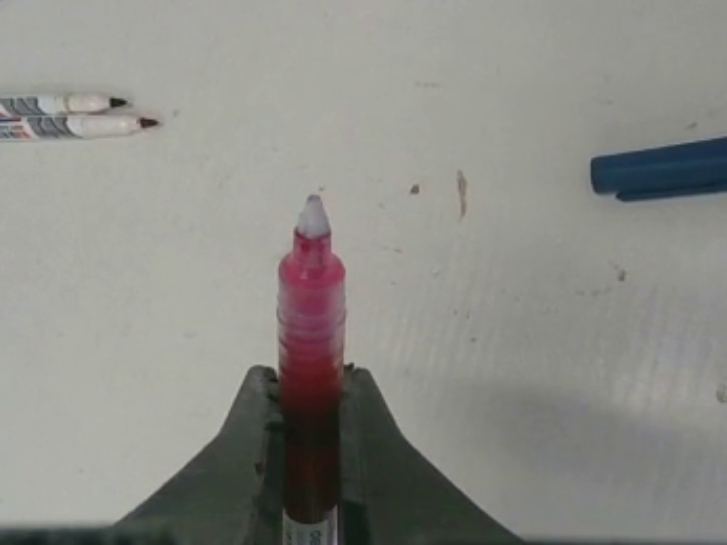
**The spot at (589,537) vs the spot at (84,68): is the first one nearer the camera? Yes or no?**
yes

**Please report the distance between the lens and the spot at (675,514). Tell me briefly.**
23 cm or so.

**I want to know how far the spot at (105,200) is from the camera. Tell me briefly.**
33 cm.

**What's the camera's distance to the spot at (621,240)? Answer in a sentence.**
Its depth is about 24 cm.

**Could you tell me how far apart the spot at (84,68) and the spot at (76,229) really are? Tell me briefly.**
roughly 7 cm

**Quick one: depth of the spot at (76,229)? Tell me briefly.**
Maybe 34 cm.

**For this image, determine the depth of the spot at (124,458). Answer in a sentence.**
It's about 31 cm away.

